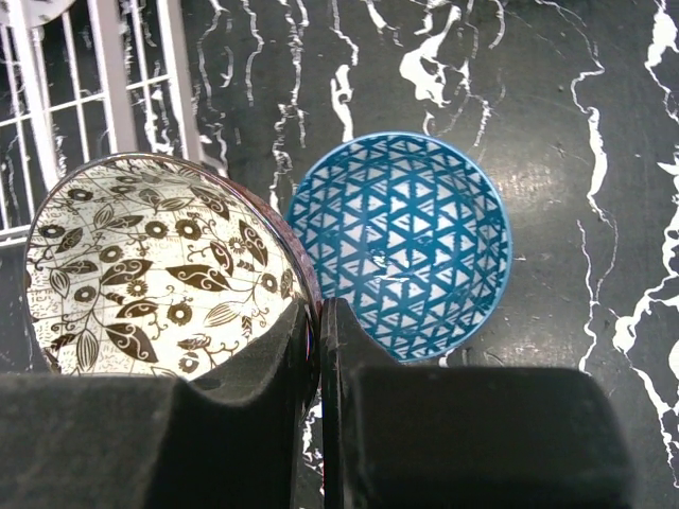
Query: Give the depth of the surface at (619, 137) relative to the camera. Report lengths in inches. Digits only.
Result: 9
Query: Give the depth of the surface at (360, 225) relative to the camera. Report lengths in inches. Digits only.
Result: 10
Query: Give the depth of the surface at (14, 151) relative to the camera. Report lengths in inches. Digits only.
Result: 14
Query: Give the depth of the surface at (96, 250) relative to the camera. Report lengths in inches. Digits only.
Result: 7
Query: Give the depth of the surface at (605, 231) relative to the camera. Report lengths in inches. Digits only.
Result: 9
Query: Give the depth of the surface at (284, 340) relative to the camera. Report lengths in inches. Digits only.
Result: 4
